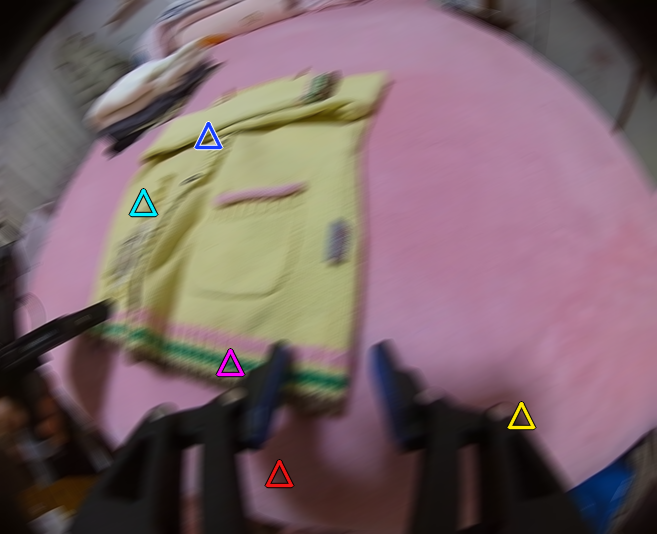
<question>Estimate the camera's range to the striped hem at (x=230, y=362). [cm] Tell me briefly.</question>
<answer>About 12.3 cm from the camera.</answer>
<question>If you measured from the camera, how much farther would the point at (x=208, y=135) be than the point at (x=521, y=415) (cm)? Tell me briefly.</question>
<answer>It's 16.1 cm farther away.</answer>
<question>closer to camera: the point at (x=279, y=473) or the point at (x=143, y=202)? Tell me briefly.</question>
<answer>It looks like the point at (x=279, y=473) is nearer.</answer>
